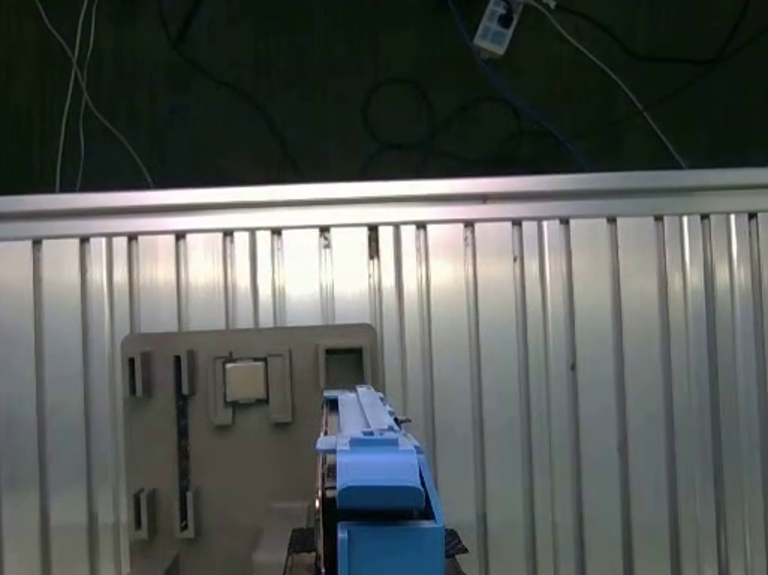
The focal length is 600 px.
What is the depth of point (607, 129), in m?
1.347
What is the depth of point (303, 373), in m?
0.481
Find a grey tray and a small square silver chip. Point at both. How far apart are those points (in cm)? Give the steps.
Grey tray: at (163, 412), depth ≈ 48.0 cm
Small square silver chip: at (246, 381), depth ≈ 47.3 cm
Gap across the image ≈ 7.3 cm
Depth gap = 48.0 − 47.3 = 0.7 cm
Total distance = √(gap across the image² + depth gap²) = √(7.3² + 0.7²) = 7.3 cm
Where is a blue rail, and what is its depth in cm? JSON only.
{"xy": [381, 538], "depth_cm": 11.5}
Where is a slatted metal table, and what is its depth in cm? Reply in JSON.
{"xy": [604, 412], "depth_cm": 49.2}
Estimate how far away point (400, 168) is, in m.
1.333
